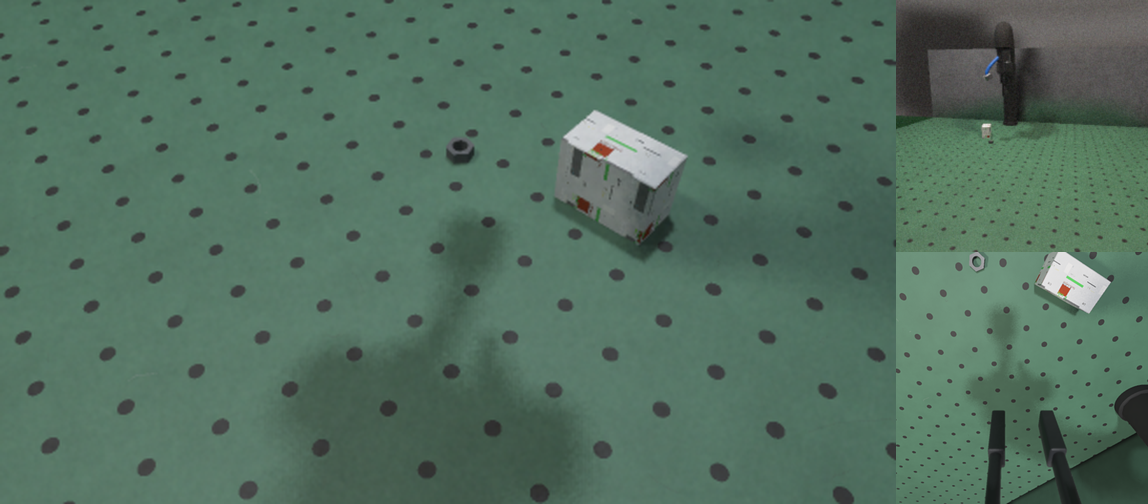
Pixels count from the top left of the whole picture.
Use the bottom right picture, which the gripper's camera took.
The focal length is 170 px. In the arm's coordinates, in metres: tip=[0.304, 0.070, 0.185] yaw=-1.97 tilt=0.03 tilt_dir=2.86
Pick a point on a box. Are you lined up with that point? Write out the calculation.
Box: at (1071, 281)
Where the gripper would land: (1011, 329)
Error right in the image ≈ 0.065 m
Error up in the image ≈ 0.072 m
Image right, in the arm's axes = (cos(yaw), sin(yaw)) = (cos(-1.97), sin(-1.97)) = (-0.389, -0.921)
Image up, in the arm's axes = (-sin(yaw), cos(yaw)) = (0.921, -0.389)
Move = error right * image right + error up * image up = 0.065 * (-0.389, -0.921) + 0.072 * (0.921, -0.389) = (0.041, -0.088) m
New position = tip + move = (0.304, 0.070) + (0.041, -0.088) = (0.345, -0.018) m
Length of the move = sqrt(0.041^2 + (-0.088)^2) = 0.097 m
Lined up (within 0.02 m)? 0.097 >= 0.02, so no
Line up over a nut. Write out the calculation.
Nut: at (971, 260)
Where the gripper would land: (1011, 329)
Error right in the image ≈ -0.056 m
Error up in the image ≈ 0.094 m
Image right, in the arm's axes = (cos(yaw), sin(yaw)) = (cos(-1.97), sin(-1.97)) = (-0.389, -0.921)
Image up, in the arm's axes = (-sin(yaw), cos(yaw)) = (0.921, -0.389)
Move = error right * image right + error up * image up = -0.056 * (-0.389, -0.921) + 0.094 * (0.921, -0.389) = (0.108, 0.015) m
New position = tip + move = (0.304, 0.070) + (0.108, 0.015) = (0.412, 0.085) m
Length of the move = sqrt(0.108^2 + 0.015^2) = 0.109 m
Already lined up (within 0.02 m)? 0.109 >= 0.02, so no
